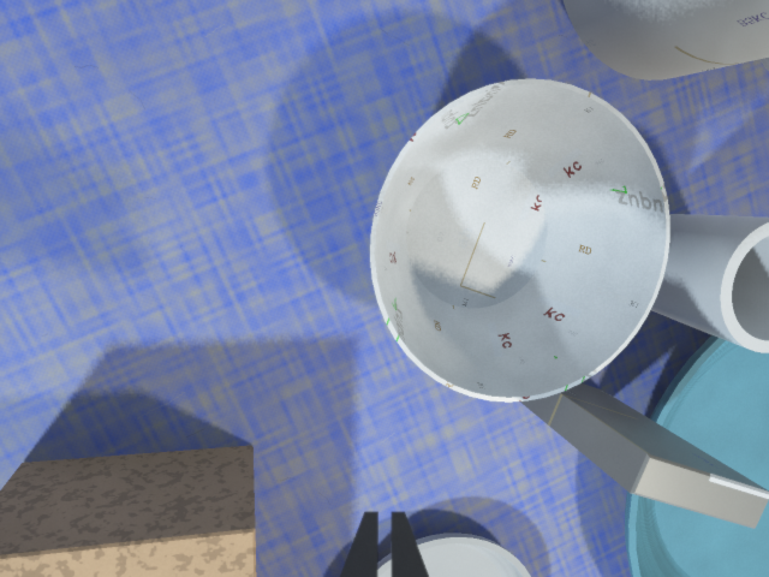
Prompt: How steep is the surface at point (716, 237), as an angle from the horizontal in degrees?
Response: 88°.

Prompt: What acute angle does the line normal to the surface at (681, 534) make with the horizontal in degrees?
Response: 90°.

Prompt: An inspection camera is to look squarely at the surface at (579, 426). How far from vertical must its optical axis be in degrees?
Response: 90°.

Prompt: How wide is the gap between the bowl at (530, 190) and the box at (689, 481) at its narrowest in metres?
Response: 0.004 metres.

